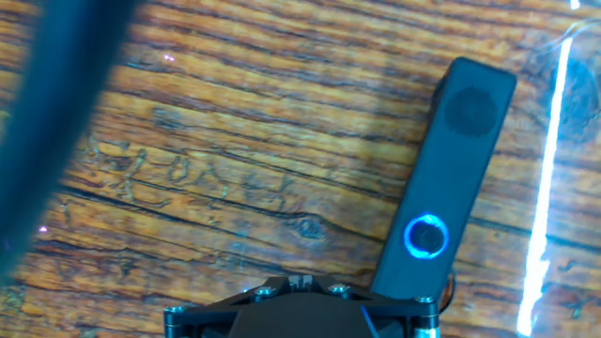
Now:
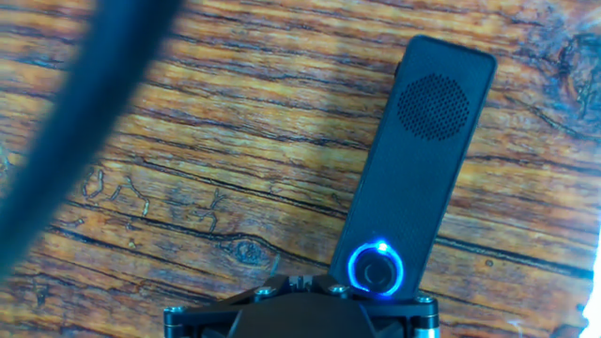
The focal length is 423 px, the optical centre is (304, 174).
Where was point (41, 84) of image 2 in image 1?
[131, 82]
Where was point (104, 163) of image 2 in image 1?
[190, 153]
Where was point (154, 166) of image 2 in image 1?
[233, 156]
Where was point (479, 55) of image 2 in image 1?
[504, 74]
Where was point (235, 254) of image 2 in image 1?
[298, 230]
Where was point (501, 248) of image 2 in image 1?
[507, 223]
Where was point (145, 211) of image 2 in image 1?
[223, 194]
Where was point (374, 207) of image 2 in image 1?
[425, 188]
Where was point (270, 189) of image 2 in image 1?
[329, 176]
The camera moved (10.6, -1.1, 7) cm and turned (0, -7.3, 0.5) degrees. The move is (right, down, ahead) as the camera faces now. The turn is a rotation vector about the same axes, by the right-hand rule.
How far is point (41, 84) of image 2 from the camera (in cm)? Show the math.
Same point in image 1: (131, 82)
Lens distortion: small
Without the rotation = (131, 82) rotated by (0, 7.3, -0.5) degrees = (190, 87)
Shift in x = 190 - 41 = 149 px
Pixels from centre = 190 - 304 = -114 px
Depth = (focal length * move right - pixels from centre * move ahead) / shift = (423 * 10.6 - (-114) * 7) / 149 = (4483.8 - (-798)) / 149 = 5281.8 / 149 = 35.4 cm
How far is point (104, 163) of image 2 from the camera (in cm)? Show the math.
Same point in image 1: (190, 153)
Lens distortion: small
Without the rotation = (190, 153) rotated by (0, 7.3, -0.5) degrees = (246, 154)
Shift in x = 246 - 104 = 142 px
Pixels from centre = 246 - 304 = -58 px
Depth = (focal length * move right - pixels from centre * move ahead) / shift = (423 * 10.6 - (-58) * 7) / 142 = (4483.8 - (-406)) / 142 = 4889.8 / 142 = 34.4 cm
